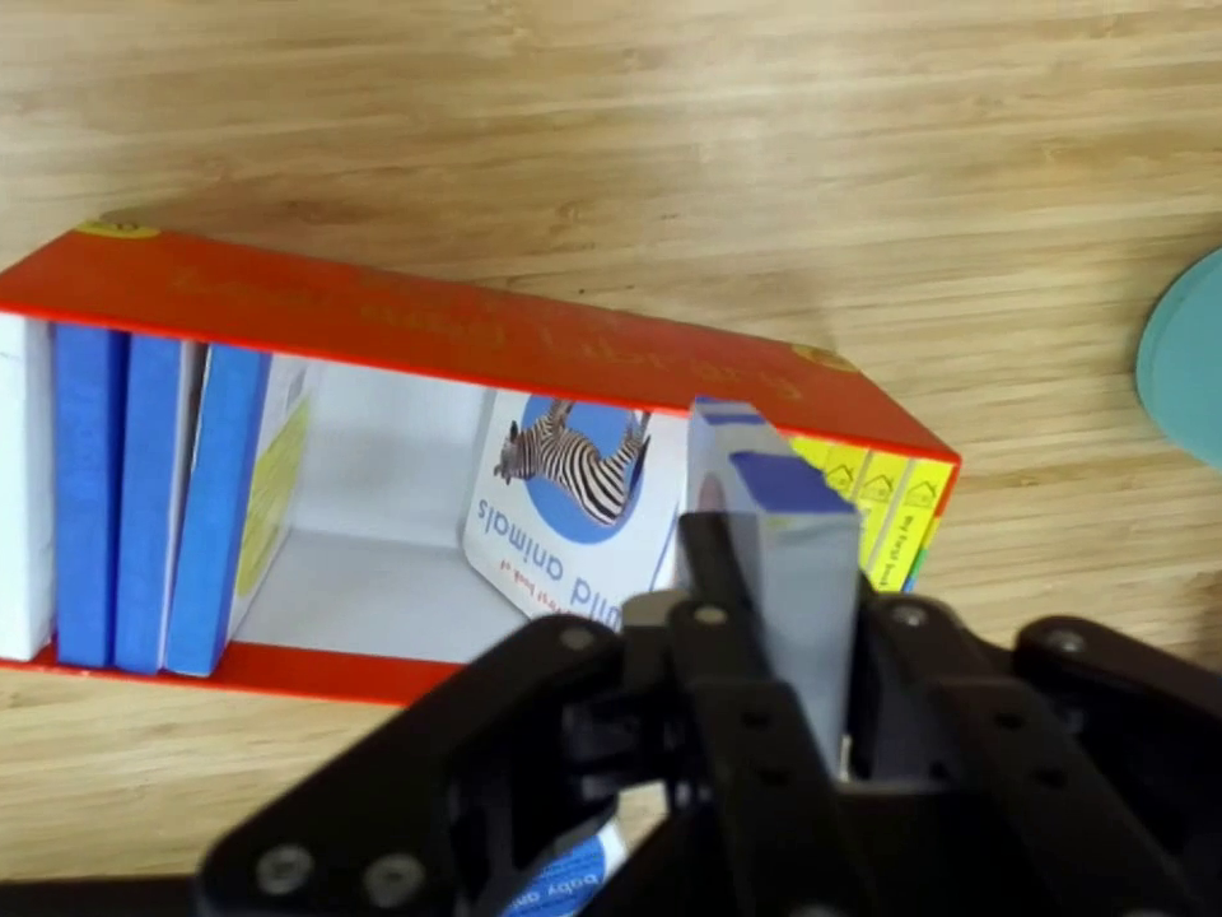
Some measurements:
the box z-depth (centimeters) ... 26.2
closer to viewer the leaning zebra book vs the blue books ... blue books
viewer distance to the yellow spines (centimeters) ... 27.3
